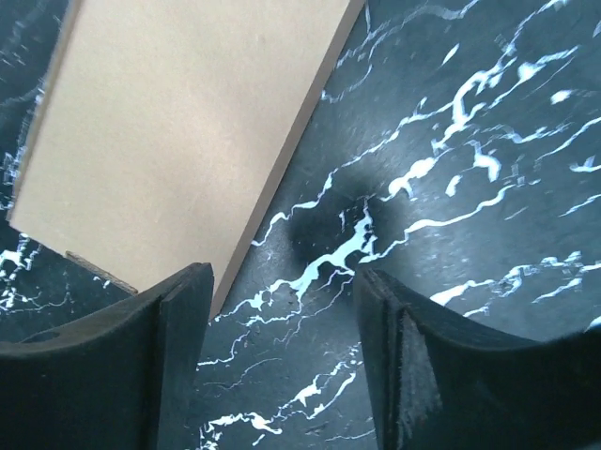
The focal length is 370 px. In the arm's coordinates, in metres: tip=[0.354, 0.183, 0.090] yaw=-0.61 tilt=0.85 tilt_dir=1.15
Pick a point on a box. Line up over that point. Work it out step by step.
Box: pixel (187, 123)
Going straight down, the gripper lands at: (309, 250)
Offset right in the picture: about -0.058 m
Offset up in the picture: about 0.068 m
Picture right, in the arm's axes = (cos(yaw), sin(yaw)) = (cos(-0.61), sin(-0.61)) = (0.820, -0.573)
Picture up, in the arm's axes = (-sin(yaw), cos(yaw)) = (0.573, 0.820)
Move = offset right * picture right + offset up * picture up = -0.058 * (0.820, -0.573) + 0.068 * (0.573, 0.820) = (-0.009, 0.089) m
Target = tip + move = (0.354, 0.183) + (-0.009, 0.089) = (0.345, 0.272) m
Distance to move = sqrt((-0.009)^2 + 0.089^2) = 0.089 m
Lined up before the move (within 0.02 m)? 0.089 >= 0.02, so no
